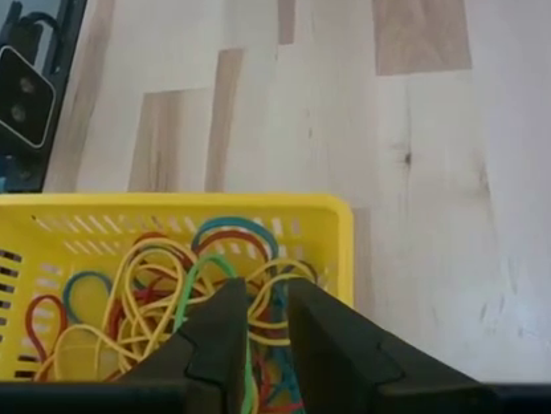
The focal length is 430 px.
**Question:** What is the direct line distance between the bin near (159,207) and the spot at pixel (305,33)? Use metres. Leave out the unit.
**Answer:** 0.147

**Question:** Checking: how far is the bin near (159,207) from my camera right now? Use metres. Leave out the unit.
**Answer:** 0.158

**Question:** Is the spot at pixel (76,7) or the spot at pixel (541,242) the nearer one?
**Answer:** spot at pixel (541,242)

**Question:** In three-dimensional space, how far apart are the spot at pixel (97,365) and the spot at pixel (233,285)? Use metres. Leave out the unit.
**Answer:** 0.124

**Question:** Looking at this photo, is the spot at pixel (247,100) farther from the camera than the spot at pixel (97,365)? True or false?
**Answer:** True.

